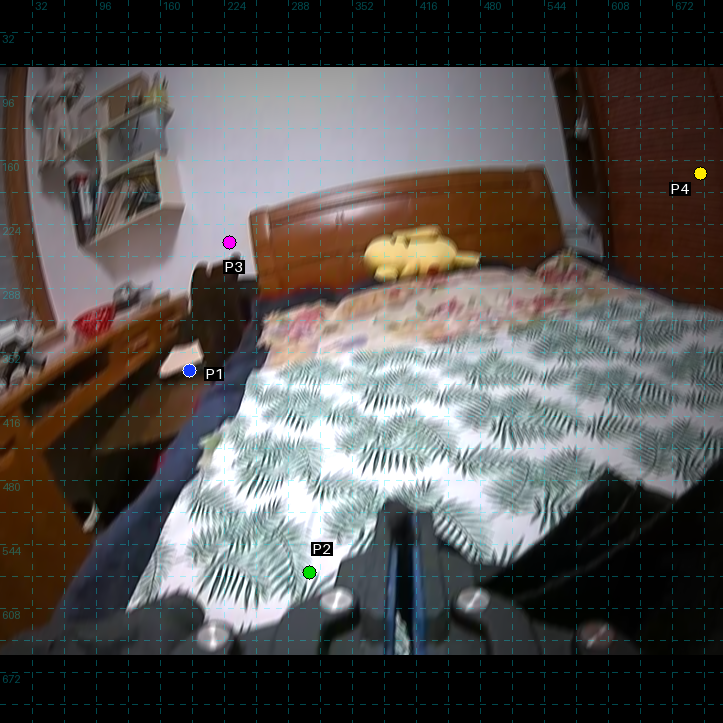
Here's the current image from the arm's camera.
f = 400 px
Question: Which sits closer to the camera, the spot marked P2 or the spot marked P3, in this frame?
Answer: spot marked P2

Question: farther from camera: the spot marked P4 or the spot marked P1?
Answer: spot marked P1

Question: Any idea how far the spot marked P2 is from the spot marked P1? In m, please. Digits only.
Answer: 1.24

